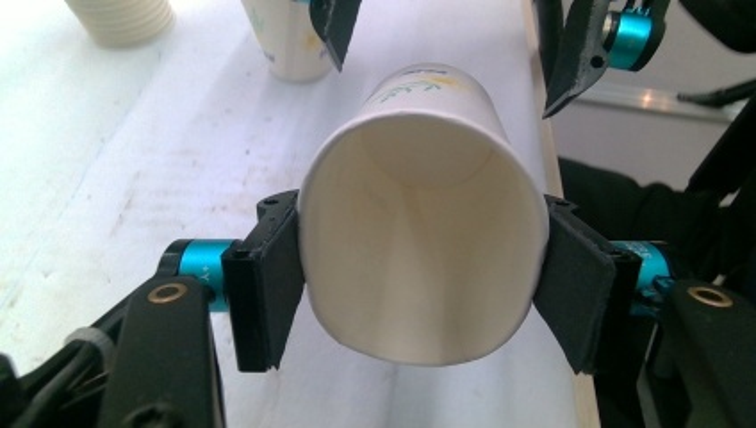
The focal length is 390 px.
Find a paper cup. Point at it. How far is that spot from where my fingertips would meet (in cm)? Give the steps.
Where the fingertips would meet: pixel (411, 239), depth ≈ 11.4 cm
Paper cup: pixel (423, 220), depth ≈ 14.3 cm
Forward = object depth - fingertip depth = 14.3 - 11.4 = 2.9 cm
Right of the fingertips ≈ 0.7 cm
Down from the fingertips ≈ -0.5 cm
Total distance = √(forward² + right² + down²) = √(2.9² + 0.7² + (-0.5)²) = 3.0 cm
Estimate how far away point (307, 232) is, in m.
0.096
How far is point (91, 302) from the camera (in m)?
0.209
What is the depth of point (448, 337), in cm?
10.2
